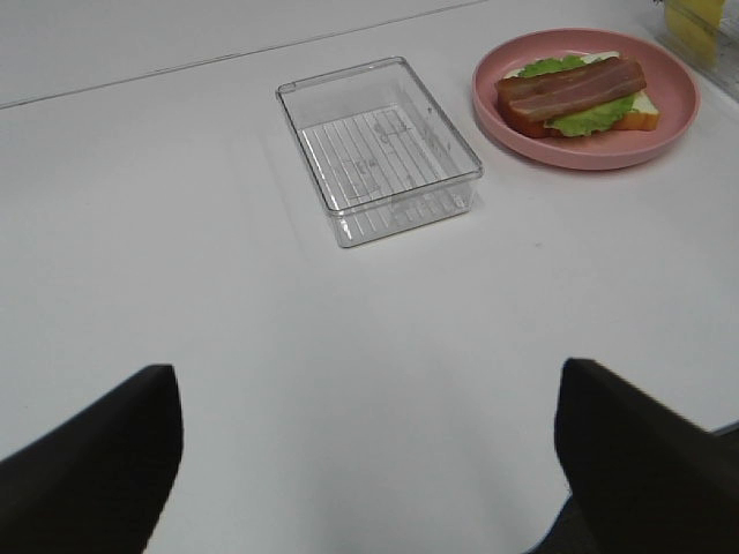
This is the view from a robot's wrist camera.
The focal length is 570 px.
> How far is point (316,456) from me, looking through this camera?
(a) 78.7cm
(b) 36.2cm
(b)
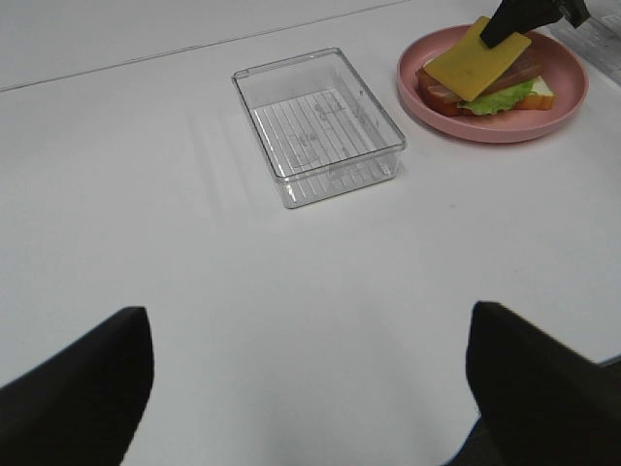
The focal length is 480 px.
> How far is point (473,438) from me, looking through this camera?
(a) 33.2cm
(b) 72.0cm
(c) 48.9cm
(a)
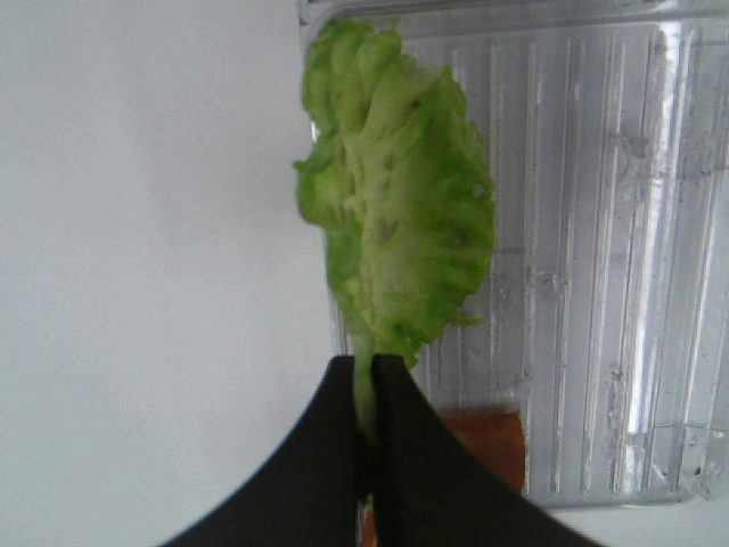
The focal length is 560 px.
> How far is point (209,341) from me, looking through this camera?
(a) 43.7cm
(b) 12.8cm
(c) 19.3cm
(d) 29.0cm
(c)
